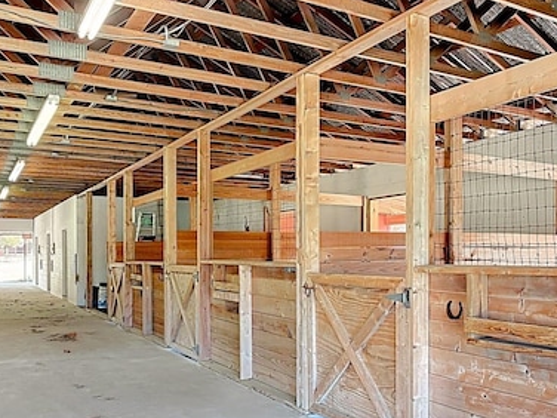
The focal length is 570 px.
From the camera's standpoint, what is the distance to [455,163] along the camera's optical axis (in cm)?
557

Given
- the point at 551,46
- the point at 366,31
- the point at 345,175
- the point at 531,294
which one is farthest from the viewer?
the point at 345,175

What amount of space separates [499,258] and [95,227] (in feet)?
27.9

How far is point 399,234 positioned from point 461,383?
12.4 feet

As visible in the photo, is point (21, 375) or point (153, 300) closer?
point (21, 375)

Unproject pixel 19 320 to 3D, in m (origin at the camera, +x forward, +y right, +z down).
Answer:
(10.08, -4.65, 2.02)

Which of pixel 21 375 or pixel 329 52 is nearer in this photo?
pixel 329 52

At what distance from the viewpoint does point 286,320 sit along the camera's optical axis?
16.0 feet

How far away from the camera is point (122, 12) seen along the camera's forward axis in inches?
166

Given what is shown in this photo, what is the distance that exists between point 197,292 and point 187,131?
204 centimetres

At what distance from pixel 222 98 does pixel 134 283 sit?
15.2ft

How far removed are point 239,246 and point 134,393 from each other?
3.42 metres

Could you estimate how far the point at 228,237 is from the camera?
797 cm

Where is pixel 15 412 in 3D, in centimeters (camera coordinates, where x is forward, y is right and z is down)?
(426, -202, 157)

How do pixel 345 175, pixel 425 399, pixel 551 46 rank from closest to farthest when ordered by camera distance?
pixel 425 399 < pixel 551 46 < pixel 345 175

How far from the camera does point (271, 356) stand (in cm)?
511

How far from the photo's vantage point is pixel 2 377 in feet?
18.1

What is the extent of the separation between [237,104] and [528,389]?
3974mm

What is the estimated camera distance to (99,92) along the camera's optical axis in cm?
576

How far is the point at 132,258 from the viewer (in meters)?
9.40

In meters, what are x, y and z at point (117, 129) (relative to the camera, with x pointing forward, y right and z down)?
(6.94, -1.95, -0.95)

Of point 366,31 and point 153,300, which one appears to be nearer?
point 366,31

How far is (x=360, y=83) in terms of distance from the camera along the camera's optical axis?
16.5 feet
